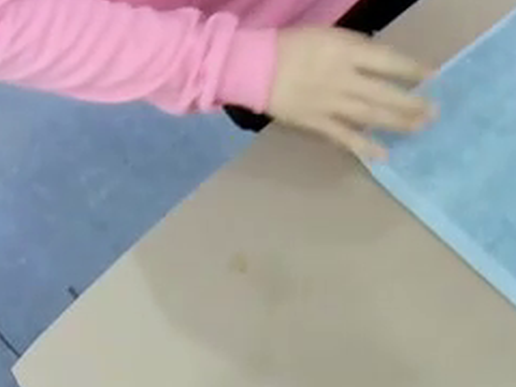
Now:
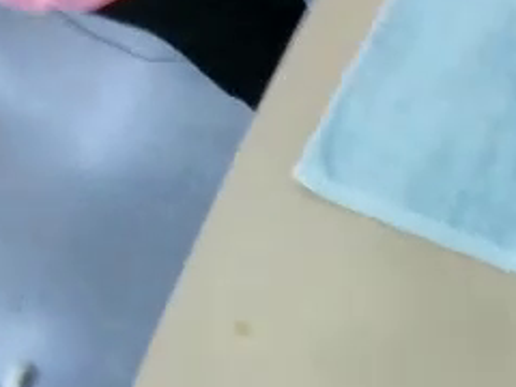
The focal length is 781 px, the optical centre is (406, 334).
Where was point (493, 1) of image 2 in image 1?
out of view
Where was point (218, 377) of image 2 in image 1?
[194, 300]
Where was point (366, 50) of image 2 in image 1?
[463, 57]
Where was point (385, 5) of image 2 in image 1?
[497, 25]
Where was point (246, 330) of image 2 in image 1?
[241, 266]
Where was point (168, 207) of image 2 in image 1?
[158, 130]
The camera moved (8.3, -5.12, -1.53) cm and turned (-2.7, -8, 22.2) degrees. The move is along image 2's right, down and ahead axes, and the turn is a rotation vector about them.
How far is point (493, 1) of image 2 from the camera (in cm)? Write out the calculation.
In image 1: out of view, so can't triangulate
Depth ~ 70.3 cm
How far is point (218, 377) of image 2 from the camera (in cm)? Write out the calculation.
In image 1: (194, 300)
Lens distortion: small
With the camera's turn undone = (194, 300) rotated by (2.7, 8, -22.2) degrees = (301, 325)
Disparity in x = 301 - 218 = 83 px
Pixels from centre = 301 - 406 = -105 px
Depth = (focal length * move right - pixels from centre * move ahead) / disparity = (781 * 8.3 - (-105) * (-1.53)) / 83 = (6482.3 - 160.65) / 83 = 6321.65 / 83 = 76.2 cm
